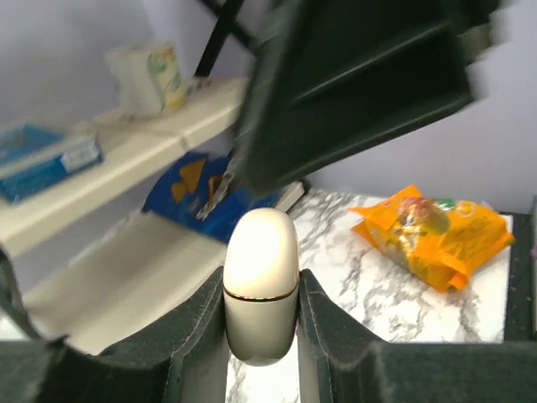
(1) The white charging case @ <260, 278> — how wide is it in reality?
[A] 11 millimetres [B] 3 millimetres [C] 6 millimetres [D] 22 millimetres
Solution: D
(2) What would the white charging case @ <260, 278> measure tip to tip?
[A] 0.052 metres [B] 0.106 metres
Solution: A
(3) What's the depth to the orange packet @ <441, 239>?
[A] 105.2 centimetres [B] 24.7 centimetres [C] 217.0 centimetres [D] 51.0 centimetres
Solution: D
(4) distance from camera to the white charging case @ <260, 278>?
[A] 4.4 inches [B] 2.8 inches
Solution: A
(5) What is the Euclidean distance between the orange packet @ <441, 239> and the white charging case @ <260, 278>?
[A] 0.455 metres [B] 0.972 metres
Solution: A
